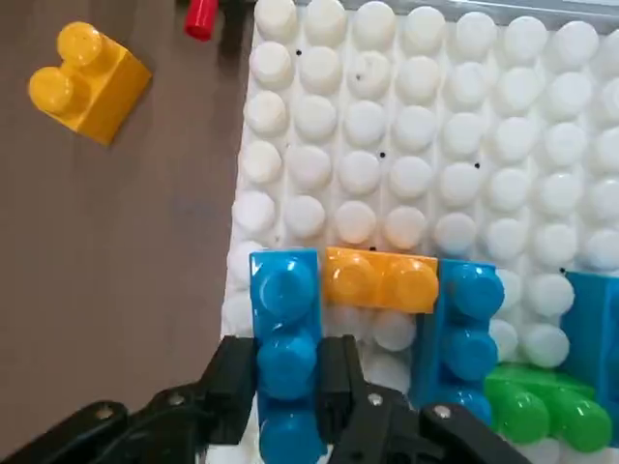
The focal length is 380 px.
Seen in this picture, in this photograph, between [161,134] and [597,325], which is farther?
[161,134]

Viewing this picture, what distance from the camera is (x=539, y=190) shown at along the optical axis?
0.762 feet

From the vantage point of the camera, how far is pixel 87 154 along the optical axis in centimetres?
27.3

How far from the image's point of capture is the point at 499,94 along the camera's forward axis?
0.233 meters

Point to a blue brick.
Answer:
(285,334)

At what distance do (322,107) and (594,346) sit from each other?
211mm

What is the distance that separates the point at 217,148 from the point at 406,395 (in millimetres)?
210

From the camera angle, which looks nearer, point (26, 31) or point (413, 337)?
point (413, 337)

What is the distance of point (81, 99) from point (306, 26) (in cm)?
14.6

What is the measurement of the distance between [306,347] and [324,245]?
11.1 cm

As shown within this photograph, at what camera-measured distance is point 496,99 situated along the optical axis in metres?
0.234

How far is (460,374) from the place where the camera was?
0.190 m

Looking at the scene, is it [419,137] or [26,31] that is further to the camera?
[26,31]

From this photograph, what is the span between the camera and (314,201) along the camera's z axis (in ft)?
0.757

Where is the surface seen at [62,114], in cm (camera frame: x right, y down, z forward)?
(-15.3, -7.4, 22.7)

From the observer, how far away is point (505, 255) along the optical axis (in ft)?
0.753

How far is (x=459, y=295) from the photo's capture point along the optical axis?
0.193 metres

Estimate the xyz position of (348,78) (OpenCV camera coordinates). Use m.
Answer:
(0.023, -0.099, 0.234)

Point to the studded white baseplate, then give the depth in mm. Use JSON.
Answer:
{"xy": [416, 125], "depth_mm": 231}
